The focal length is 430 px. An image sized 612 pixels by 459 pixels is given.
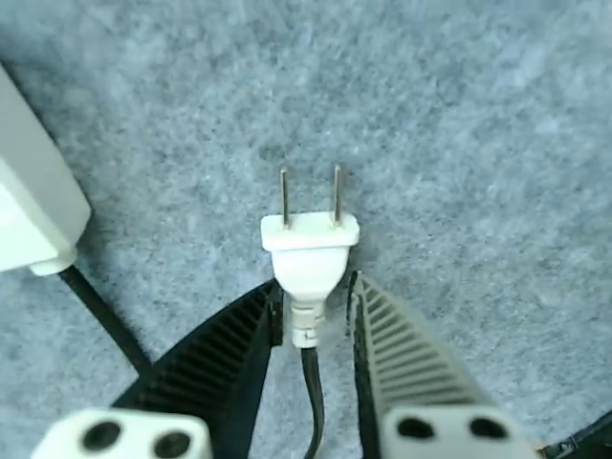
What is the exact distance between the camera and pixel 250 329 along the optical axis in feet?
0.348

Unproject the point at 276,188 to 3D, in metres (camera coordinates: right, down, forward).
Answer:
(-0.007, -0.010, 0.109)

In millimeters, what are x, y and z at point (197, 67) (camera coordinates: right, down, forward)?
(-23, -34, 92)

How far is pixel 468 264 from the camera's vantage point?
126 millimetres

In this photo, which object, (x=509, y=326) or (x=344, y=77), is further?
(x=509, y=326)

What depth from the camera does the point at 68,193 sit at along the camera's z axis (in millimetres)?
100

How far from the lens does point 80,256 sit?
11.9 cm

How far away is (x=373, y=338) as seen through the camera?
0.336 ft

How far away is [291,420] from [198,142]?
118 millimetres

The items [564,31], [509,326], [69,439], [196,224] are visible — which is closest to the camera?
[69,439]

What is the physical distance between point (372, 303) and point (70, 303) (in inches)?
3.51

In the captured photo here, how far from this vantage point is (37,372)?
14.7cm

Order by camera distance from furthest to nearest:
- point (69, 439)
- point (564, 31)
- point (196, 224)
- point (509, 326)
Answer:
point (509, 326), point (196, 224), point (564, 31), point (69, 439)

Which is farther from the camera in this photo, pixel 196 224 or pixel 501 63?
pixel 196 224

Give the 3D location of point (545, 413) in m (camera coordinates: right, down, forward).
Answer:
(0.094, 0.072, 0.171)

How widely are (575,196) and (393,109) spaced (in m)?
0.056

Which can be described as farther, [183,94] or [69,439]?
[183,94]

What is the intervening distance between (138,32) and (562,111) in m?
0.095

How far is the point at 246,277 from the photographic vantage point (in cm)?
12.6

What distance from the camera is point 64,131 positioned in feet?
0.325

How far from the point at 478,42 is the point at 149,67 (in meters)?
0.069

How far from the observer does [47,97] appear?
0.094m

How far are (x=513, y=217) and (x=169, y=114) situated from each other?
91 millimetres
